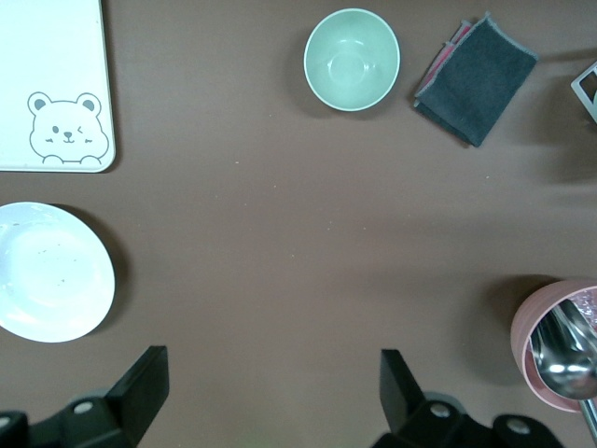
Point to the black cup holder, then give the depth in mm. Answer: This photo doesn't show any black cup holder.
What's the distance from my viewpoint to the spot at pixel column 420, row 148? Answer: Around 525 mm.
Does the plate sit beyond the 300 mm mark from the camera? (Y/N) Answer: Y
